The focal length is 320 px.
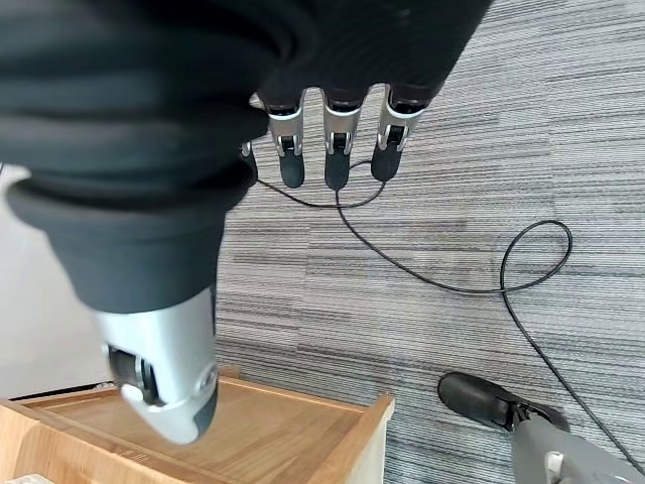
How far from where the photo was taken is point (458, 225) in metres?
0.603

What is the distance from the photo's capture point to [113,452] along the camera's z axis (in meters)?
0.264

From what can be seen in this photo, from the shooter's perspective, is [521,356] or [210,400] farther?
[521,356]

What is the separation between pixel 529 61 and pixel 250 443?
0.798 metres

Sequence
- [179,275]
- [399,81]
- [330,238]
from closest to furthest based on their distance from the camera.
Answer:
[179,275] → [399,81] → [330,238]

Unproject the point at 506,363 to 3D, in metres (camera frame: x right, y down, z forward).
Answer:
(0.335, 0.178, 0.537)

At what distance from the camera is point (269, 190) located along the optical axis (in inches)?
30.15

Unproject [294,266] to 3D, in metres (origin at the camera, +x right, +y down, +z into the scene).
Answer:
(-0.028, 0.020, 0.702)

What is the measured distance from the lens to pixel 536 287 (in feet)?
1.784

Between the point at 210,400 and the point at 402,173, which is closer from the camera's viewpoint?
the point at 210,400

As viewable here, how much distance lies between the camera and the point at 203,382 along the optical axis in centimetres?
7.8

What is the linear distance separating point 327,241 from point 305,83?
23.79 inches

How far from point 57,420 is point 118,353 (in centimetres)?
35.0

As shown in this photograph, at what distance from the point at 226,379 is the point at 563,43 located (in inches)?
35.39

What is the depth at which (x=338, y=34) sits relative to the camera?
0.206 feet

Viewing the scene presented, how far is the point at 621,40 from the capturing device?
0.561 meters

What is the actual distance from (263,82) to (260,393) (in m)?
0.508

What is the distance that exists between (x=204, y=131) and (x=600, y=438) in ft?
2.258

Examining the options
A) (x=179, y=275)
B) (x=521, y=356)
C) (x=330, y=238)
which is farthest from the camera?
(x=330, y=238)

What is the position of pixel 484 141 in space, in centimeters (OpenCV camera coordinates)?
(34.0, -22.3, 61.3)

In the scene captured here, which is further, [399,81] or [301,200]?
[301,200]

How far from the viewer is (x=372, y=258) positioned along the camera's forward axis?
2.118 feet

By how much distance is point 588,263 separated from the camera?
20.66 inches
